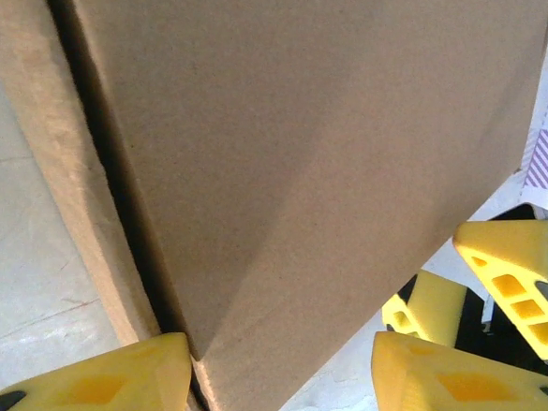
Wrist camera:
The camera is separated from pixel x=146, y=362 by 0.073 meters.
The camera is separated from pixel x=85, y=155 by 0.072 meters.
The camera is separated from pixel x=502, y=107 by 0.201 meters.
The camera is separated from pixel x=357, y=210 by 0.128 meters.
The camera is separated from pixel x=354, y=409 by 0.313 meters.
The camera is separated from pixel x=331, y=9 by 0.096 meters.
